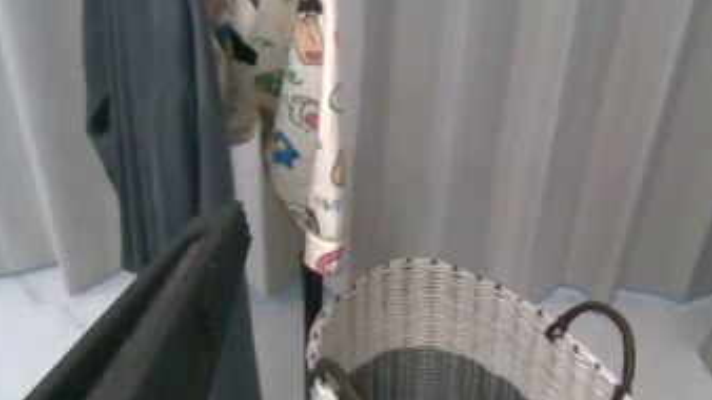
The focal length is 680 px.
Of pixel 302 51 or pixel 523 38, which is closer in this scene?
pixel 302 51

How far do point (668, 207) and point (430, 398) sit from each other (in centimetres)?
82.9

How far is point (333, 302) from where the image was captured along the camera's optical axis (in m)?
0.84

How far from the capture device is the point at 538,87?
4.437ft

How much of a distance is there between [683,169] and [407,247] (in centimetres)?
65.5

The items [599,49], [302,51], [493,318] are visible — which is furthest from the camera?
[599,49]

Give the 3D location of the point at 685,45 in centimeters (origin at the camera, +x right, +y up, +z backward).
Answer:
(64.7, 30.6, -127.1)

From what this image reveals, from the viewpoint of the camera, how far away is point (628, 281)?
162.7 cm

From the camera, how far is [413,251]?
158.6cm

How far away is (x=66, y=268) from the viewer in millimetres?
1546

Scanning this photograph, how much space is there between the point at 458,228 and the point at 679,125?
53.5 cm

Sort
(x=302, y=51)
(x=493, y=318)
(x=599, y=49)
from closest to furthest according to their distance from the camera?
(x=302, y=51)
(x=493, y=318)
(x=599, y=49)

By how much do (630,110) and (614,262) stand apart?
37.8 centimetres

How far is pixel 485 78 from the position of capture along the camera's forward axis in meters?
1.35

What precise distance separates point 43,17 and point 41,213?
0.46 meters

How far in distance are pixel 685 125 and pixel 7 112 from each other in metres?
1.41

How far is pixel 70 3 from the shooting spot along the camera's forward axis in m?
1.33

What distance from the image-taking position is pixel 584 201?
4.887 ft

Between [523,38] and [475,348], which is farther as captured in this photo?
[523,38]

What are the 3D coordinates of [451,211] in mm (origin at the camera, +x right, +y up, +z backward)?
(219, -27, -1511)

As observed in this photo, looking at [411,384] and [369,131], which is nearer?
[411,384]

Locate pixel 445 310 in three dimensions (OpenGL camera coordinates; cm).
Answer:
(13.3, -16.3, -98.3)

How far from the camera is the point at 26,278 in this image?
62.85 inches
